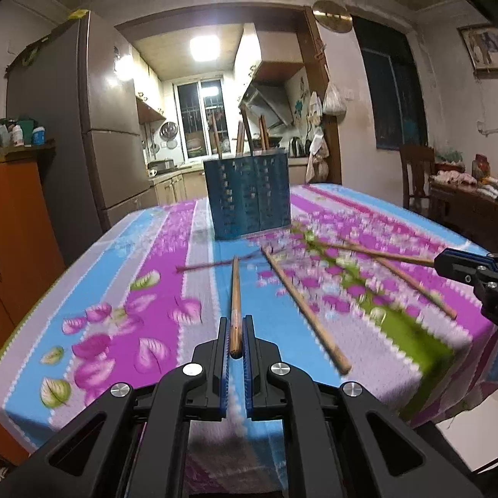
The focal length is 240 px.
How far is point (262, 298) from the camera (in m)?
0.245
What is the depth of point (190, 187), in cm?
315.2
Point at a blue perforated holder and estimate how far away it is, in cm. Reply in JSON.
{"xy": [249, 194], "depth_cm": 37.7}
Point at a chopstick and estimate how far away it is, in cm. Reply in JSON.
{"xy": [340, 360], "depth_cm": 15.0}
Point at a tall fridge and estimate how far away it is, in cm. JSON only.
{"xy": [95, 180], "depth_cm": 80.7}
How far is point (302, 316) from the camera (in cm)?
20.8
